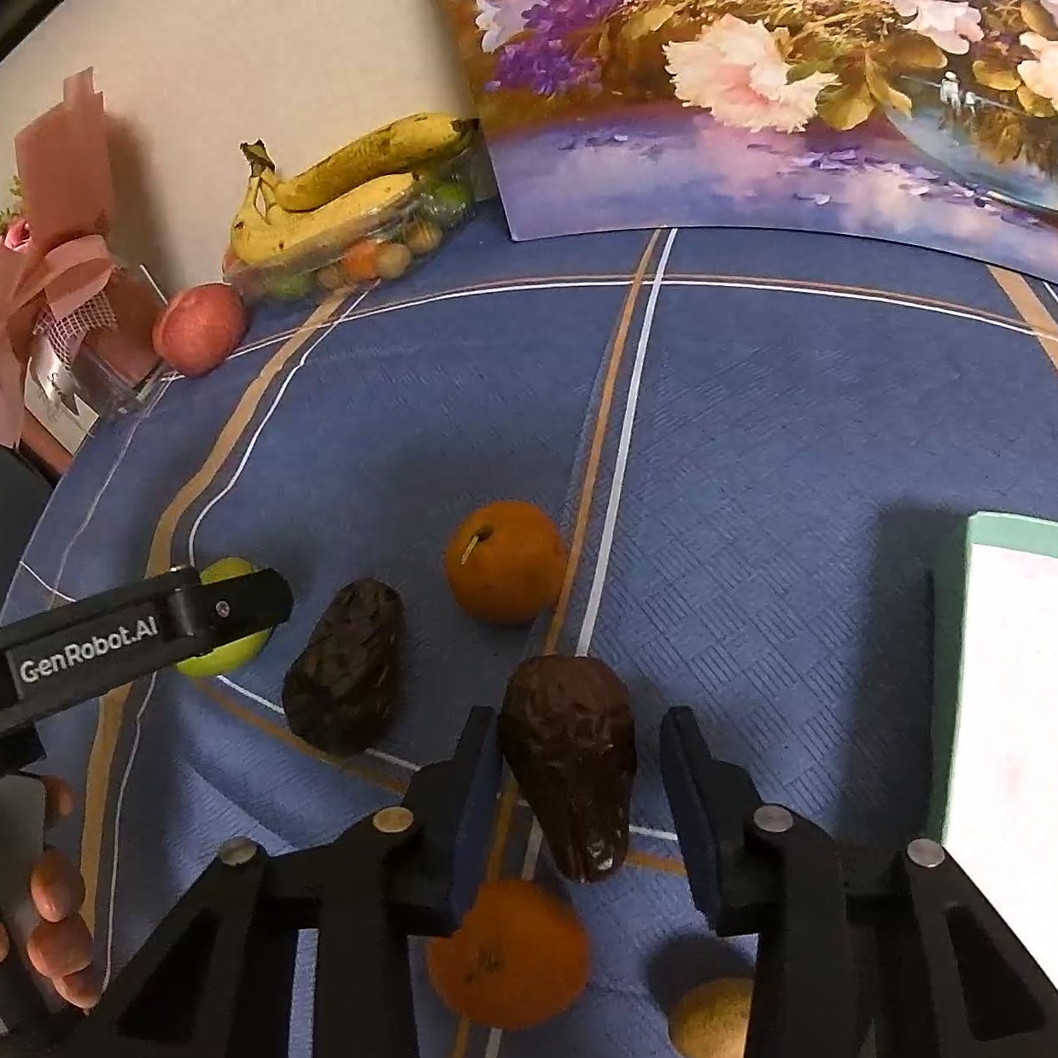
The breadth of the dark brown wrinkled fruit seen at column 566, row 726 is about 28 millimetres.
